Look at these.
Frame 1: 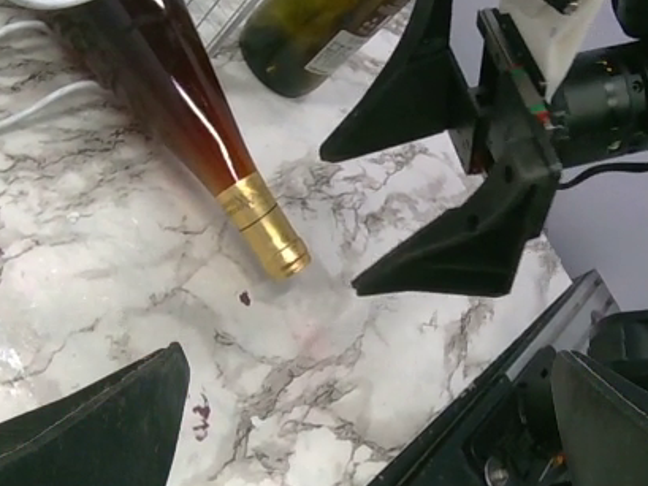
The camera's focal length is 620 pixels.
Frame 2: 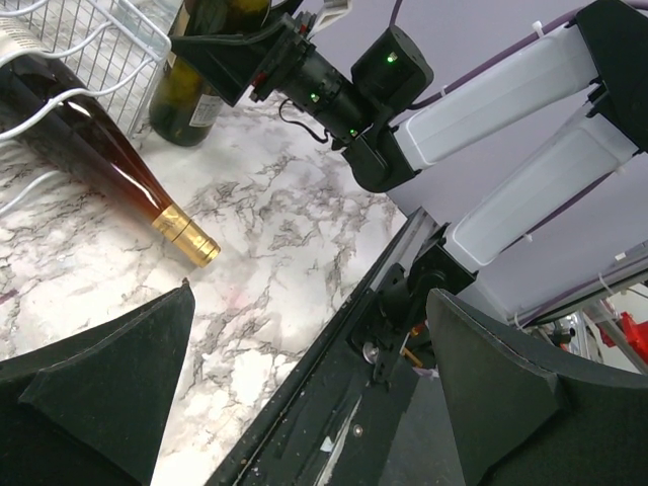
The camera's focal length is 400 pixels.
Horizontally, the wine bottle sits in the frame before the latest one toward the left.
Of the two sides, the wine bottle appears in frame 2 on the left.
